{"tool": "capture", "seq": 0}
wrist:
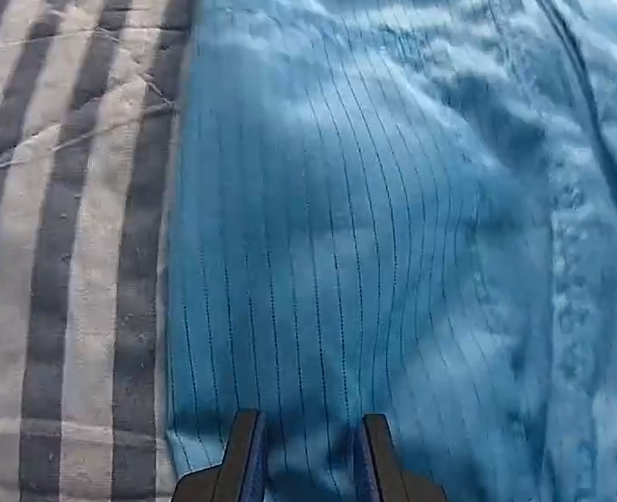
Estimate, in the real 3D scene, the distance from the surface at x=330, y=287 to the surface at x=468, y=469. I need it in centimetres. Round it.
6
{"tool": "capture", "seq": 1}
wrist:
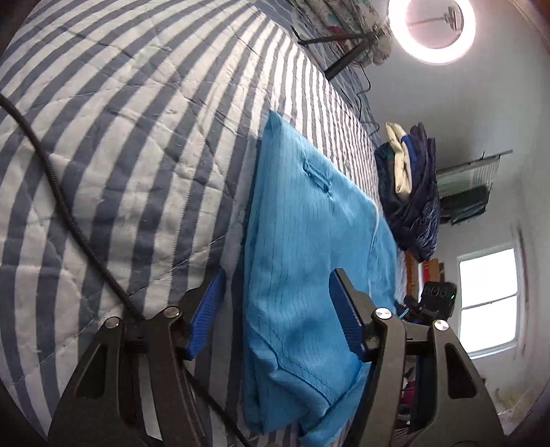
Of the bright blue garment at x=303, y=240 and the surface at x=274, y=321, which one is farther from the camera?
bright blue garment at x=303, y=240
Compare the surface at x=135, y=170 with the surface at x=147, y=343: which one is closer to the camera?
surface at x=147, y=343
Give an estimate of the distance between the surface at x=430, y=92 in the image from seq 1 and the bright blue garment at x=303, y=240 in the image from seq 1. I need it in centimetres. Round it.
191
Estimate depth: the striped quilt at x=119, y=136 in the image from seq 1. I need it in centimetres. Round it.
8
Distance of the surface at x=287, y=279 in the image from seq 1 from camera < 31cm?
yes
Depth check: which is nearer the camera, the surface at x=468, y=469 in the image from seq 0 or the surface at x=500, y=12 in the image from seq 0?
surface at x=468, y=469 in the image from seq 0
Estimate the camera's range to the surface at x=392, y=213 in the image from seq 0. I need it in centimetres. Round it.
14
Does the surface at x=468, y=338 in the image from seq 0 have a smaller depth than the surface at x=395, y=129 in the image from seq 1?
yes
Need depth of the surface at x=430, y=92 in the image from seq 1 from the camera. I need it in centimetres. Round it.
112
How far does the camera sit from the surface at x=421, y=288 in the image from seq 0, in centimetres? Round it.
14
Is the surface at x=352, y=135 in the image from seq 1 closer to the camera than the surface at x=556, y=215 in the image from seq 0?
no
